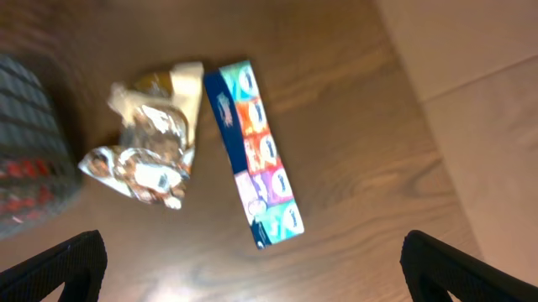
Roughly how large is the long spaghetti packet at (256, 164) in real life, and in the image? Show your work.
True size ≈ 26.6 cm
Opposite edges: (224, 67), (281, 240)
Apparent size = √((281 − 224)² + (240 − 67)²) = 182 px
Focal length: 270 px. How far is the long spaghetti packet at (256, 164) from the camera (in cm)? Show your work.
Depth = focal length × true size / apparent size = 270 × 26.6 / 182 = 39.5 cm
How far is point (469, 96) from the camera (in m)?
0.504
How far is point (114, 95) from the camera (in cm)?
39.4
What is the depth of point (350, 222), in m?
0.456
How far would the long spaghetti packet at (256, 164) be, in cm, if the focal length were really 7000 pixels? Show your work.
Depth = focal length × true size / apparent size = 7000 × 26.6 / 182 = 1023.1 cm
